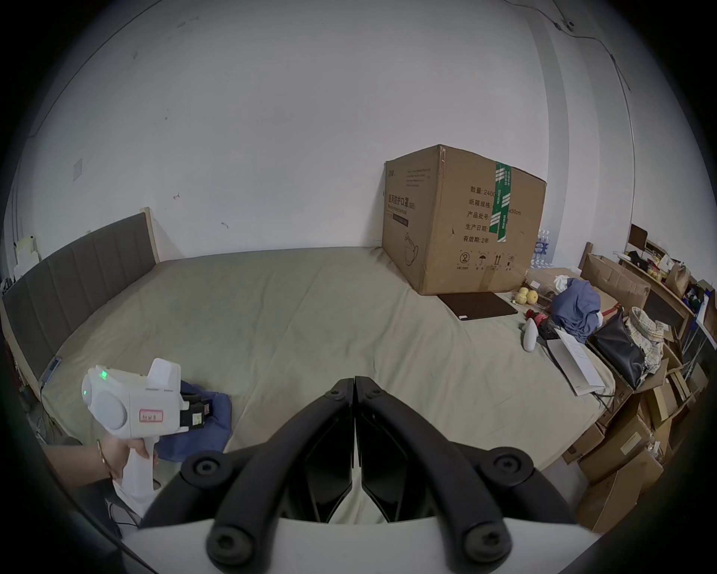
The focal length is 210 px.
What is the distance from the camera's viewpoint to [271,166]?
37.26 inches

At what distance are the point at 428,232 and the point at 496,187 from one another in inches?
11.58

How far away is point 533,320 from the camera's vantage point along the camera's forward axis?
1.624 ft

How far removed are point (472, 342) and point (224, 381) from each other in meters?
0.586

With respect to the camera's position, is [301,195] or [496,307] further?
[301,195]

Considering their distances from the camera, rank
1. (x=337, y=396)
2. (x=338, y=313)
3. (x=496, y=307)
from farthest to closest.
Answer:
1. (x=496, y=307)
2. (x=338, y=313)
3. (x=337, y=396)

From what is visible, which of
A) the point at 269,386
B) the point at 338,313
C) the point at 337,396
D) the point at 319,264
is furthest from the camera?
the point at 319,264

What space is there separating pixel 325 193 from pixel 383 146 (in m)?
0.414

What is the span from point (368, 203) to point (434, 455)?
1198 millimetres

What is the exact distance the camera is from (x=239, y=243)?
3.594ft

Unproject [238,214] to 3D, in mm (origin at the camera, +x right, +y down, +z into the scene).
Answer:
(-674, -408, 1024)

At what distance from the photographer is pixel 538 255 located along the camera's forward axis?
3.898 ft

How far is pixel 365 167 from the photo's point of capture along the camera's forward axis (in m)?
1.030

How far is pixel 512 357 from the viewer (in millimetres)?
429

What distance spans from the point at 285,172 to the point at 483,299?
1106 millimetres

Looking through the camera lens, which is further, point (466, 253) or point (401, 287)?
point (401, 287)

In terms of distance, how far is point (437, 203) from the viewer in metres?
0.577

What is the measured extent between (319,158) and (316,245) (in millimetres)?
491

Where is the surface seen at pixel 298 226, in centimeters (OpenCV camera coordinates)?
(-33.4, -34.0, 111.8)

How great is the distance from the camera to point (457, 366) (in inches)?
16.49

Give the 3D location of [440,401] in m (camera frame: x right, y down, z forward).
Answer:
(0.153, 0.212, 0.340)

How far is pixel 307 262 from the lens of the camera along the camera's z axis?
3.104ft
